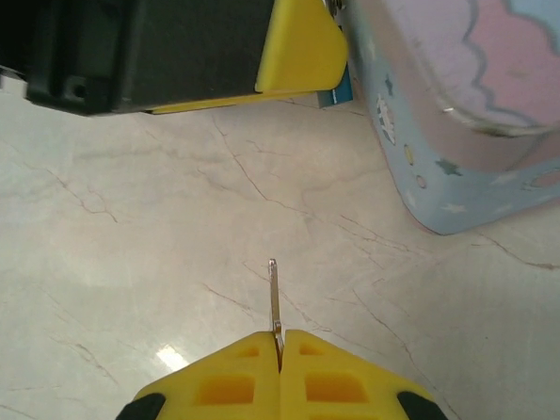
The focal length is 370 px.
Q: In the actual world, the worktop at 118,250 is how far from the spot at pixel 15,150?
A: 126 mm
Q: How far does the camera sit from the worktop at 118,250?
A: 194 mm
Q: Depth of the spot at pixel 184,208 from the viewer?
A: 188 mm
Q: For the log: distance between the spot at pixel 153,40 and the spot at pixel 265,230?
A: 98 mm
Q: Looking at this photo, what's the depth of the spot at pixel 193,238?
A: 181 mm
Q: The spot at pixel 36,185 vs the spot at pixel 316,163: how much deeper into the scene is the first?
A: 60 mm
Q: Depth estimate for the spot at pixel 265,230, please.
A: 170 mm
Q: Say how much deeper the spot at pixel 15,150 sits than the spot at pixel 153,40.
A: 160 mm
